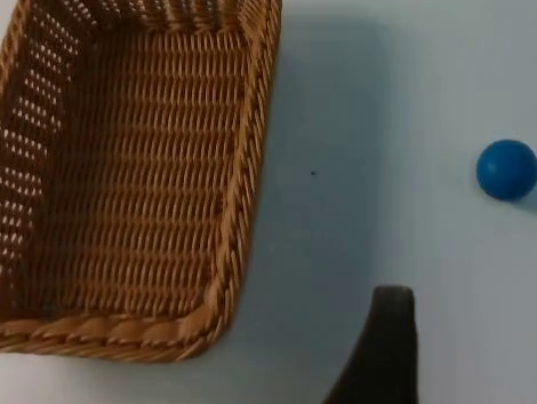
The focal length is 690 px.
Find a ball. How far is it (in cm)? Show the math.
Position in the image: (509, 168)
Endpoints: (507, 140), (507, 202)
Span in the image = 202 - 140 = 62 px
Real span: about 4.3 cm
Distance from the camera = focal length * real span / span in the image = 690 * 4.3 / 62 = 47.9 cm
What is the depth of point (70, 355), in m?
0.426
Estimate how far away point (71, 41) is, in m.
0.570
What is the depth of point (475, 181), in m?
0.516
